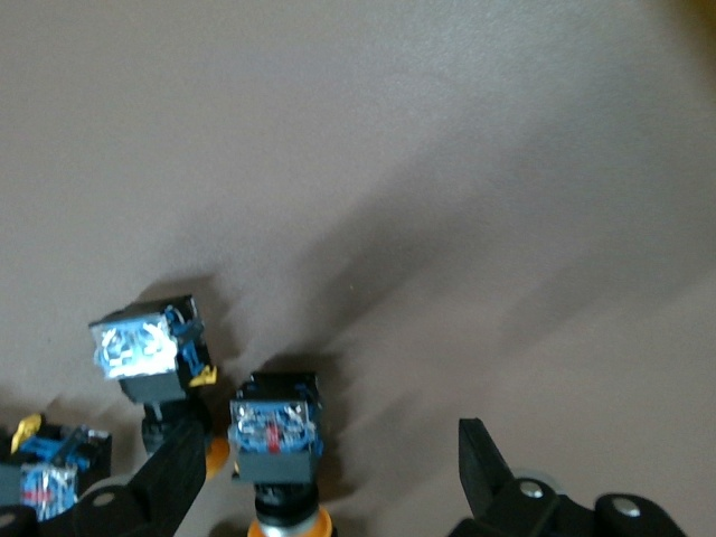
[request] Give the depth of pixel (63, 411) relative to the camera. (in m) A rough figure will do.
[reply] 0.22
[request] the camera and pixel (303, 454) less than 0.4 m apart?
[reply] yes
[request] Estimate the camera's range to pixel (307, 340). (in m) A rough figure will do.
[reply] 0.20
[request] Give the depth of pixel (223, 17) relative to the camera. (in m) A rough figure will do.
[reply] 0.17
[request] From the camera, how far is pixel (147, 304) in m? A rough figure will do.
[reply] 0.19
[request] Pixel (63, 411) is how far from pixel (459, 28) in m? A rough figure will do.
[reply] 0.26
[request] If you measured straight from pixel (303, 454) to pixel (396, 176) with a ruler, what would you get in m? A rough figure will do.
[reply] 0.12
